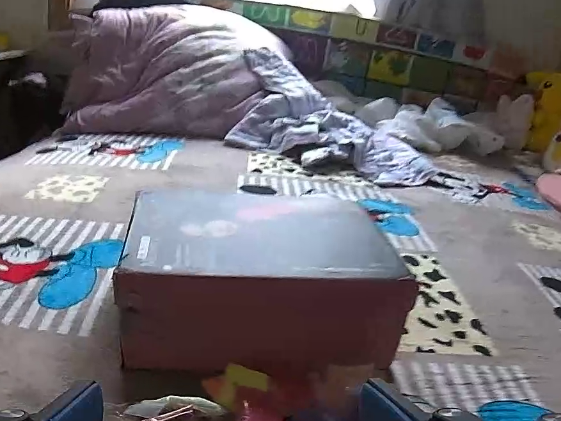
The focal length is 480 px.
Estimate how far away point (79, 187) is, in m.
0.871
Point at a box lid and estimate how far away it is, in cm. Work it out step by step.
Pixel: (180, 230)
Opposite edges: (128, 230), (385, 238)
Apparent span = √((385 - 128)² + (238 - 230)²) = 257 px
Actual span ≈ 27.2 cm
Depth = focal length · actual span / apparent span = 480 · 27.2 / 257 = 50.8 cm
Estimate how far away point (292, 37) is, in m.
1.640
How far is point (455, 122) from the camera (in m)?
1.394
